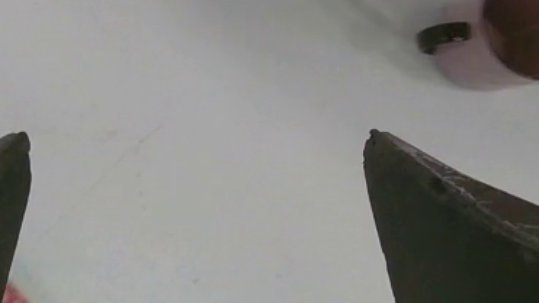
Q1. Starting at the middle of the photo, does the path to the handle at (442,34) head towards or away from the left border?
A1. away from

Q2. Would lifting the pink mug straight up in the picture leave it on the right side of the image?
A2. yes

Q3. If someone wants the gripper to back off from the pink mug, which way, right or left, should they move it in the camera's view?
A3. left

